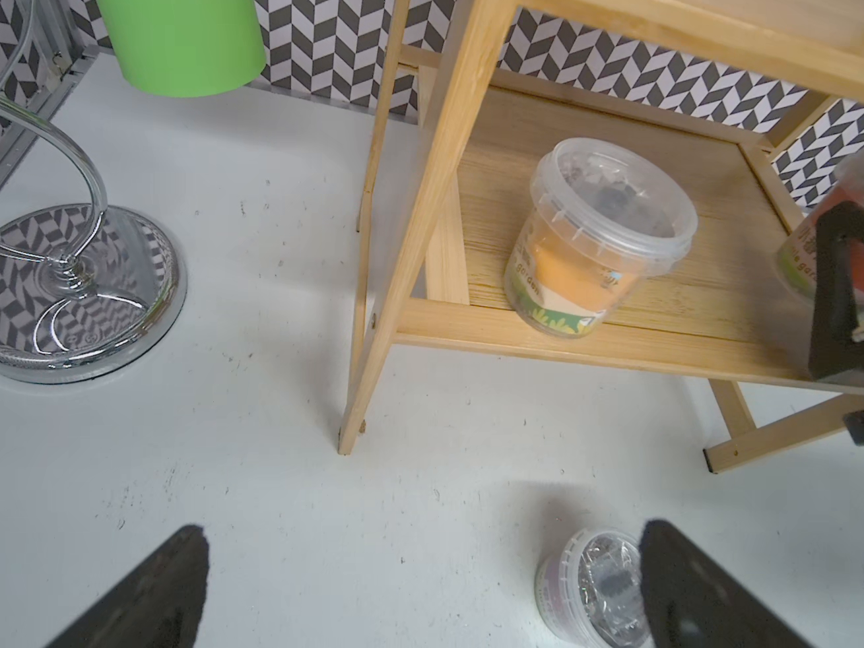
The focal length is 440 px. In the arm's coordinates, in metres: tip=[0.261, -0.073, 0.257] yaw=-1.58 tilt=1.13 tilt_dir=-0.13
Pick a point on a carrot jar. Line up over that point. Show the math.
Carrot jar: pixel (612, 223)
Going straight down, the gripper lands at: (308, 599)
Offset right in the picture: about 0.081 m
Offset up in the picture: about 0.099 m
Picture right, in the arm's axes = (cos(yaw), sin(yaw)) = (cos(-1.58), sin(-1.58)) = (-0.009, -1.000)
Picture up, in the arm's axes = (-sin(yaw), cos(yaw)) = (1.000, -0.009)
Move = offset right * picture right + offset up * picture up = 0.081 * (-0.009, -1.000) + 0.099 * (1.000, -0.009) = (0.098, -0.082) m
Target = tip + move = (0.261, -0.073) + (0.098, -0.082) = (0.359, -0.155) m
Length of the move = sqrt(0.098^2 + (-0.082)^2) = 0.128 m
Already lined up (within 0.02 m)? 0.128 >= 0.02, so no
